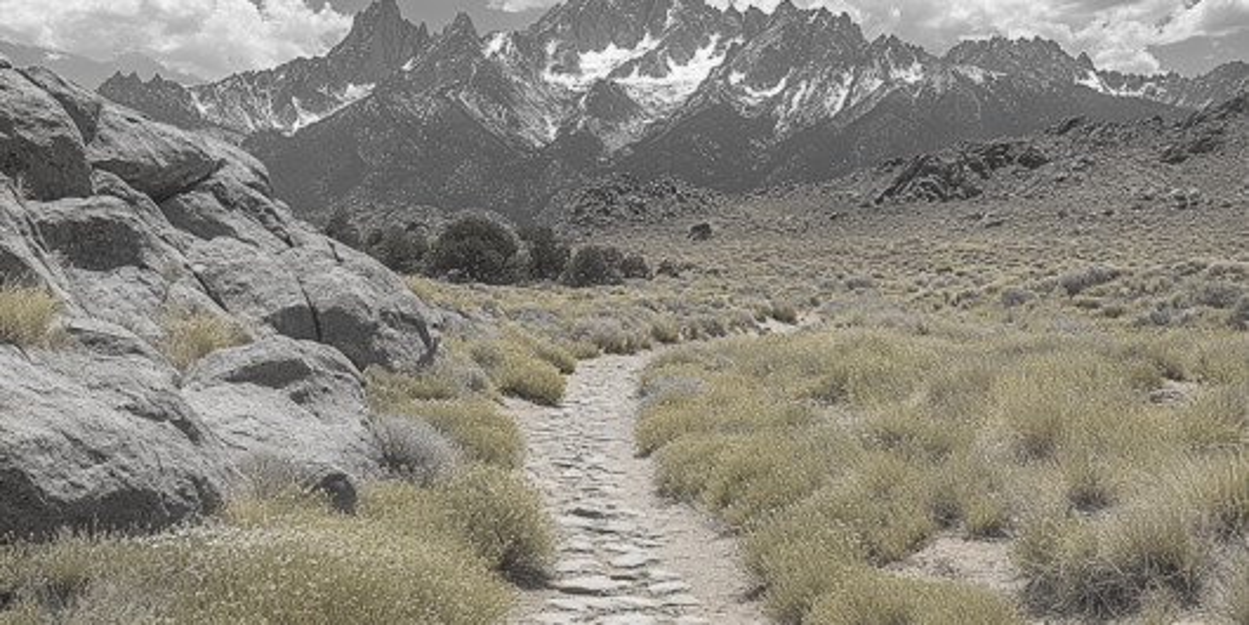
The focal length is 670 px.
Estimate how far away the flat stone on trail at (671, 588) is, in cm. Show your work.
Edge pixels: (648, 589), (688, 585)
Actual span ≈ 33.9 cm
Apparent span = √((688 − 648)² + (589 − 585)²) = 40 px
Distance from the camera = focal length × actual span / apparent span = 670 × 33.9 / 40 = 567.8 cm
